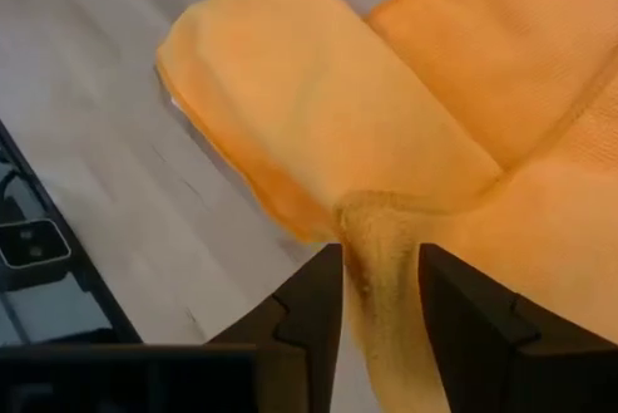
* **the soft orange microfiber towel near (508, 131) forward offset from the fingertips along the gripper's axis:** 9.1 cm.
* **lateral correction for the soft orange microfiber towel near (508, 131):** Right.
